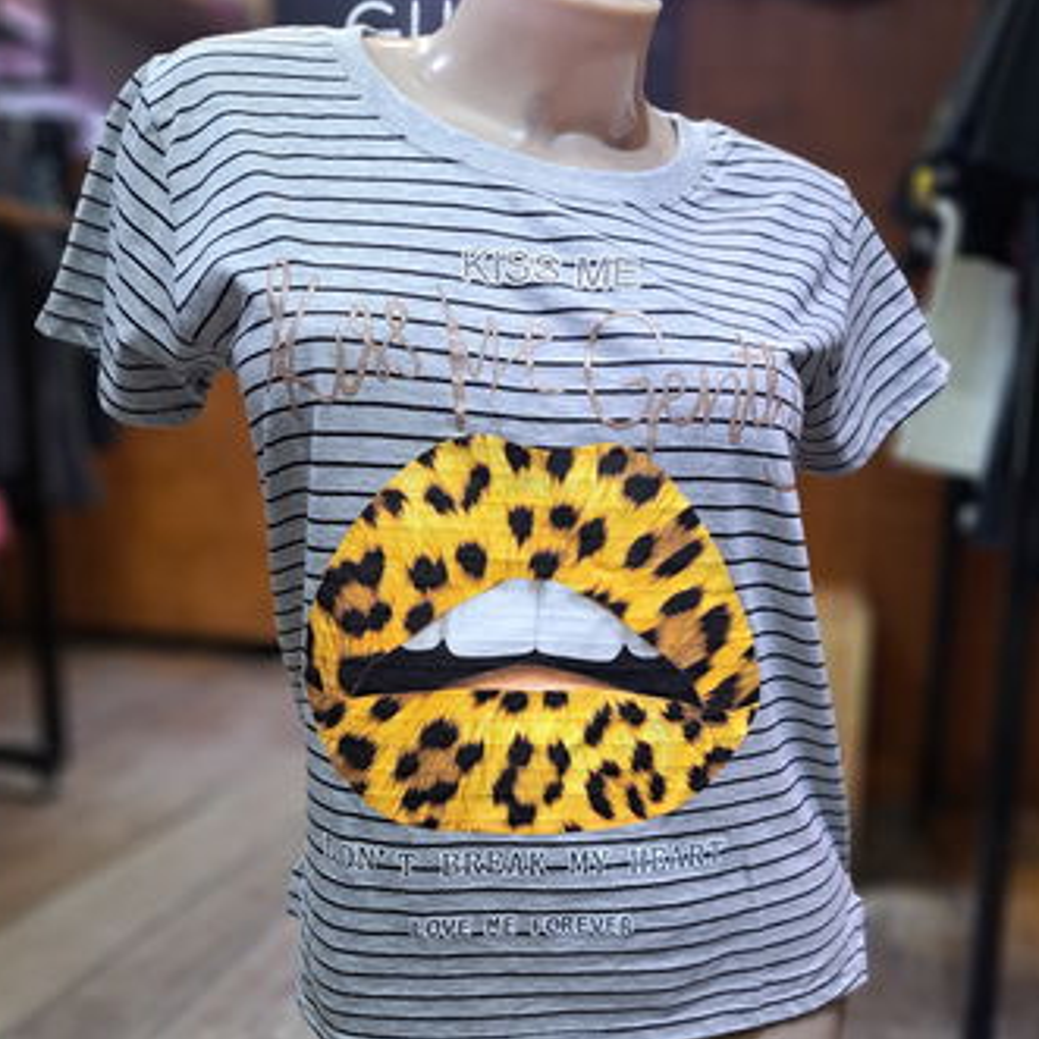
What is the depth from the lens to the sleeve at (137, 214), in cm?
61.0
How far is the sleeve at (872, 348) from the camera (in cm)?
77.5
